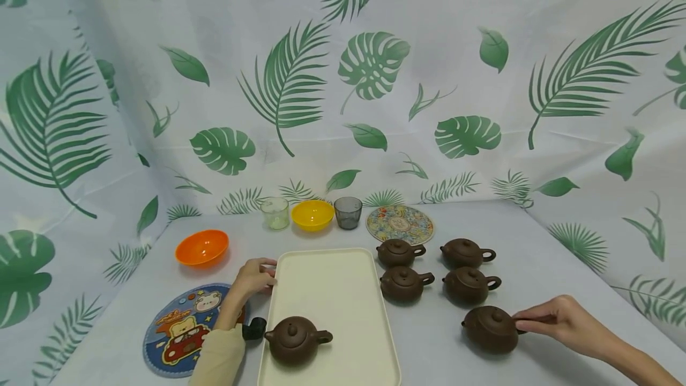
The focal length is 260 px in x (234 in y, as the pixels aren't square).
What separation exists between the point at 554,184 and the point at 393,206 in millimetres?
382

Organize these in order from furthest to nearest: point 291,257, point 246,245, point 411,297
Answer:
point 246,245, point 291,257, point 411,297

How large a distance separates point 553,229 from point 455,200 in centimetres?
23.5

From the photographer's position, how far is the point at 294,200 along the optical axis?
75.1 centimetres

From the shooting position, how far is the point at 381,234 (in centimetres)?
66.2

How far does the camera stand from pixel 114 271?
0.535m

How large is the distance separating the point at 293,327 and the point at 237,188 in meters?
0.435

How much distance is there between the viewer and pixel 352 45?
0.475 metres

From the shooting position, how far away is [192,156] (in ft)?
2.057

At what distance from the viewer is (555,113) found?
565mm

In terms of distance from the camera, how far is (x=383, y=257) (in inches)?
21.99

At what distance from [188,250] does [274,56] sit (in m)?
0.500

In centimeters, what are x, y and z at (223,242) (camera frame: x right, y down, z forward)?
(-25.7, 13.0, 61.0)

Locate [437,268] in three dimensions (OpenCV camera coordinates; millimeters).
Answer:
(230, 182, 566)

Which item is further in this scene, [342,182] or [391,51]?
[342,182]

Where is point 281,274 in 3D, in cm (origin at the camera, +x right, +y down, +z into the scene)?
(-11.0, 19.3, 55.4)

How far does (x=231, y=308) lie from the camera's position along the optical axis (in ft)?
1.349

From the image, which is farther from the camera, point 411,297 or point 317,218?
point 317,218

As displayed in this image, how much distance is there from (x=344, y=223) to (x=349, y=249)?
0.296ft

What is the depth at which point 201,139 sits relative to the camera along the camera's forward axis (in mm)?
592

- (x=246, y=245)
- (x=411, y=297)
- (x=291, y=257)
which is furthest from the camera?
(x=246, y=245)

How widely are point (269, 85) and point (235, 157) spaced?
0.215 meters
